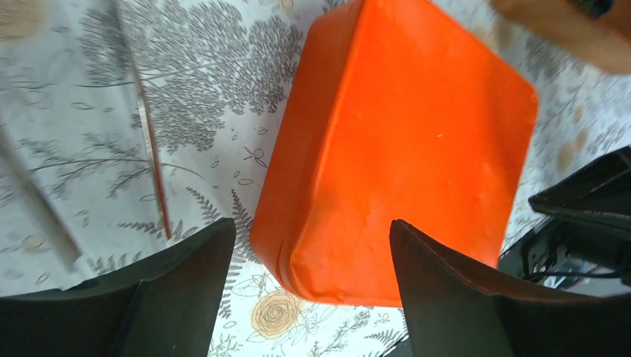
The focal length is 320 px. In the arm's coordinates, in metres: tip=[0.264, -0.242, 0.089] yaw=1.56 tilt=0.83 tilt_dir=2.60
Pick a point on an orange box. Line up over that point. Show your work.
Orange box: at (411, 113)
Spot straight below the gripper: (285, 206)
Offset right in the picture ≈ 0.078 m
Offset up in the picture ≈ 0.052 m
Picture right, in the arm's axes = (cos(yaw), sin(yaw)) = (cos(1.56), sin(1.56)) = (0.011, 1.000)
Picture up, in the arm's axes = (-sin(yaw), cos(yaw)) = (-1.000, 0.011)
Move = offset right × picture right + offset up × picture up = 0.078 × (0.011, 1.000) + 0.052 × (-1.000, 0.011) = (-0.051, 0.079) m
Goal = tip + move = (0.264, -0.242) + (-0.051, 0.079) = (0.213, -0.163) m
Distance to move = √((-0.051)² + 0.079²) = 0.094 m
Lined up to begin with (within 0.02 m)? 0.094 ≥ 0.02, so no
